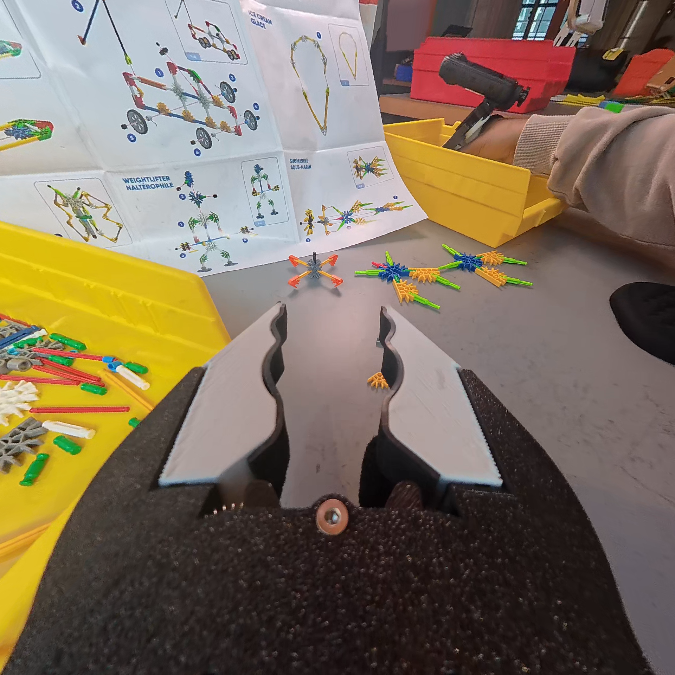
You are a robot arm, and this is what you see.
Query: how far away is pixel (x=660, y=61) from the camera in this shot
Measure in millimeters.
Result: About 1936 millimeters.
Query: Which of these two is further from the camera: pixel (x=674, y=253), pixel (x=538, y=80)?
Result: Pixel (x=538, y=80).
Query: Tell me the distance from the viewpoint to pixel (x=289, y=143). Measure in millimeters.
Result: About 355 millimeters.
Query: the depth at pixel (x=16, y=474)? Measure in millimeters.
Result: About 169 millimeters.
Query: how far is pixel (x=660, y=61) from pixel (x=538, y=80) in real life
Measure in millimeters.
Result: About 2705 millimeters.
